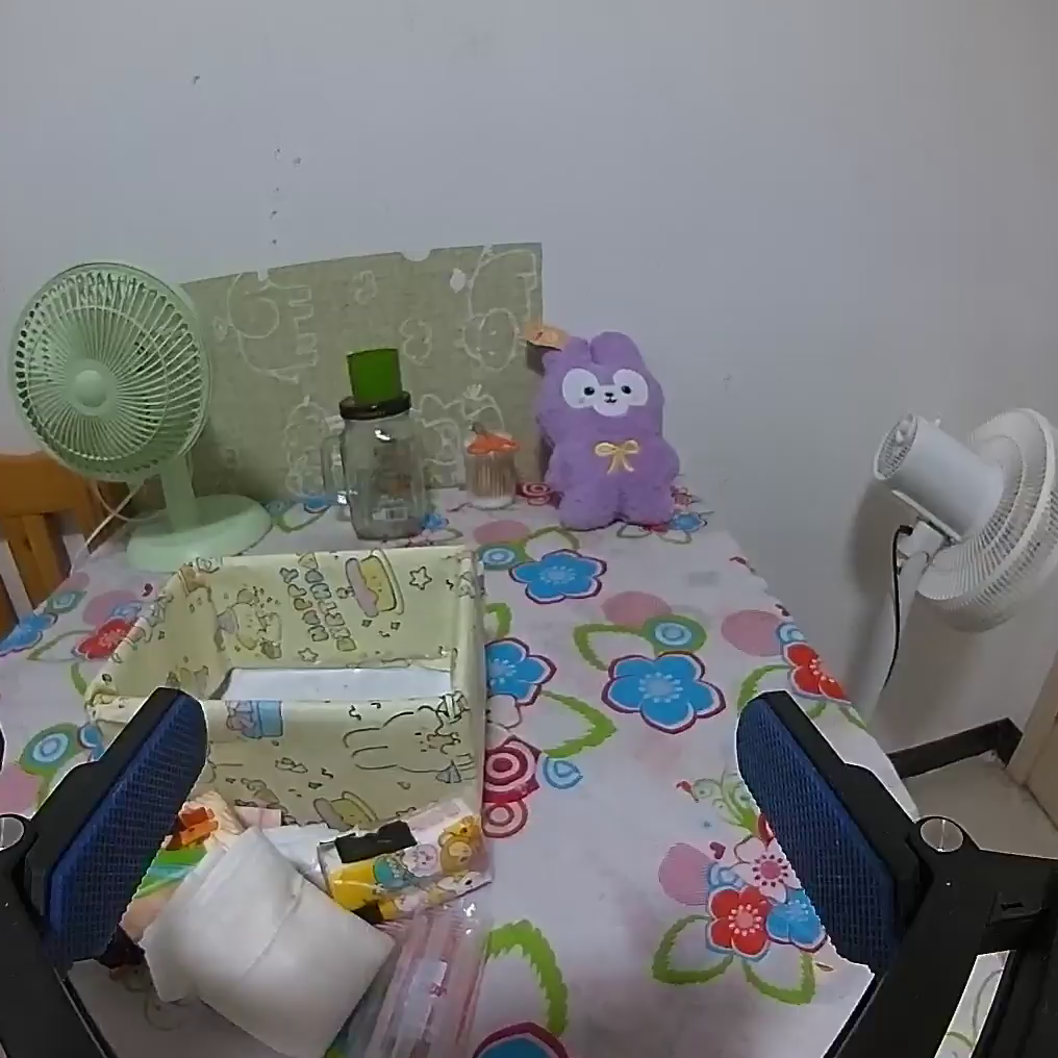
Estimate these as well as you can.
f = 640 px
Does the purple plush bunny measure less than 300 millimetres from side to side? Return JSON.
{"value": true}
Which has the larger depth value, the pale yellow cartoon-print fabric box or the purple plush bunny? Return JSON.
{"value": "purple plush bunny"}
